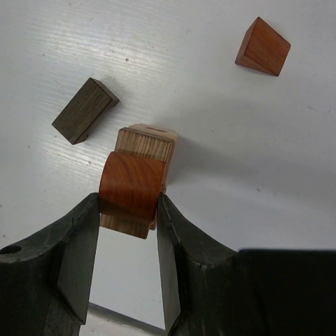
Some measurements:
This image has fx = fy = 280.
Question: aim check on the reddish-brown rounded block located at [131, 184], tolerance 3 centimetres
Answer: yes

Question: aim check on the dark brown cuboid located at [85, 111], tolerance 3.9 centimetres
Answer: no

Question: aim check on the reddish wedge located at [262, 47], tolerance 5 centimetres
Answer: no

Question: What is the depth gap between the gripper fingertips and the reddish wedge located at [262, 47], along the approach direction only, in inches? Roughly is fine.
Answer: 6 inches

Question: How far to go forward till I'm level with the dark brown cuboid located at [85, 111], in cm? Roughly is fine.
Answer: 12 centimetres

